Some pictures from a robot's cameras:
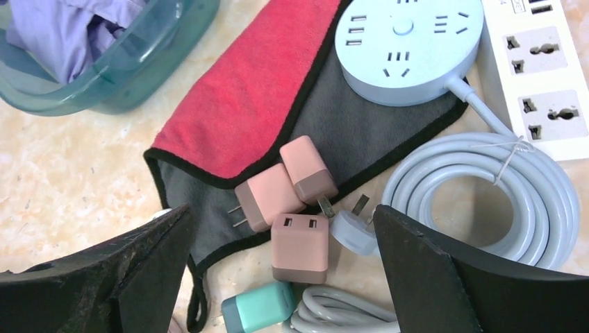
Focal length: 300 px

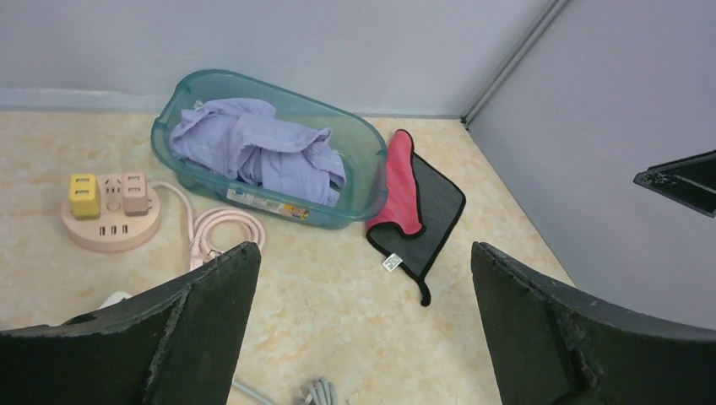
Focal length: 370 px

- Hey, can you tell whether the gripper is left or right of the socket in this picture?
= right
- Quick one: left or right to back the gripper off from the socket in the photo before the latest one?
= left
